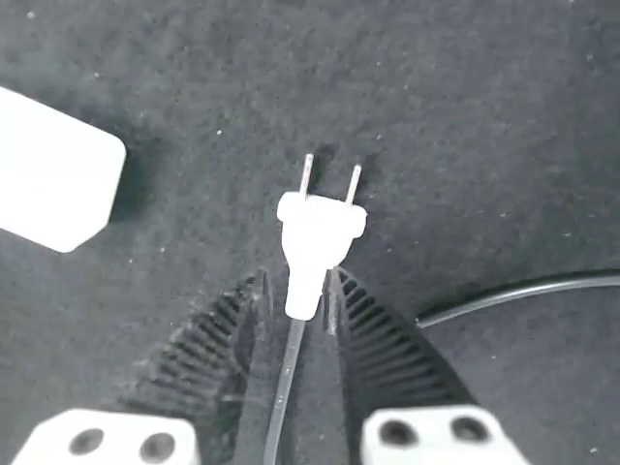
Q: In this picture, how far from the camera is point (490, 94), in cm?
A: 11.4cm
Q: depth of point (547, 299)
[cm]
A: 13.8cm
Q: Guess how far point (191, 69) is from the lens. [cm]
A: 11.3cm
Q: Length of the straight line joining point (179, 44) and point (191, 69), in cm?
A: 0.6cm
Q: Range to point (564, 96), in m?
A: 0.114m
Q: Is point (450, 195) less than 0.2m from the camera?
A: Yes
